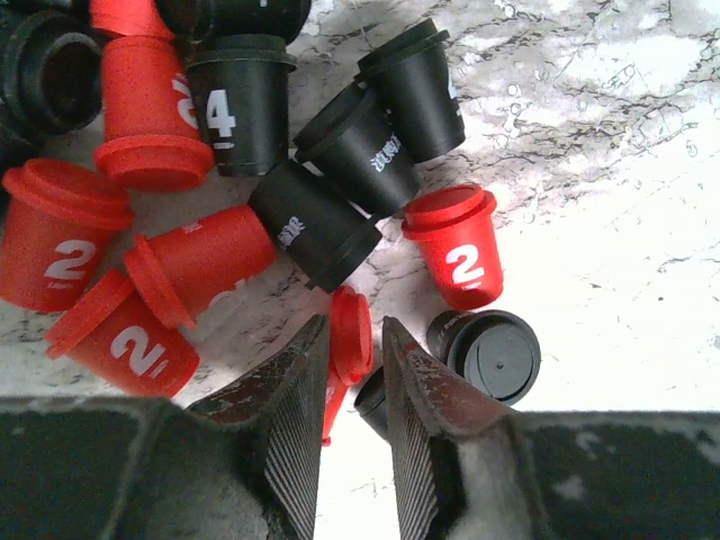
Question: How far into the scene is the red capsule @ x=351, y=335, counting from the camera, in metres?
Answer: 0.145 meters

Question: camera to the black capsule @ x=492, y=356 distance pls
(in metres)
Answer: 0.153 meters

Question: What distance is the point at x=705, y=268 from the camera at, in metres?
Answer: 0.218 meters

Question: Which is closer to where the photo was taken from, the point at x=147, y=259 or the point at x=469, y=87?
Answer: the point at x=147, y=259

